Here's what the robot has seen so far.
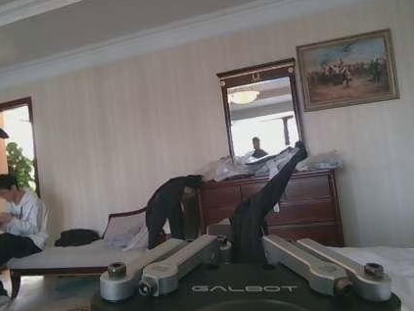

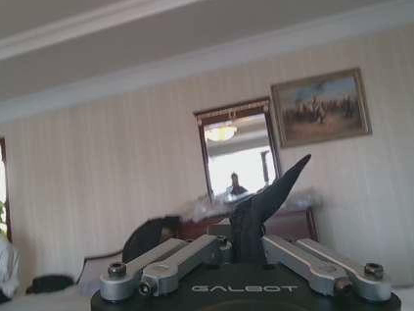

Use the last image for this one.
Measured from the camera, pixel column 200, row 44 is 3.67 metres away.
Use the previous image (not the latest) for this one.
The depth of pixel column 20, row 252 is 3.68 metres.
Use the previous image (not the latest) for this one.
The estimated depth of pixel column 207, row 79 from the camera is 3.85 metres.
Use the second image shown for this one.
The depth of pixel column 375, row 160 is 3.34 metres.
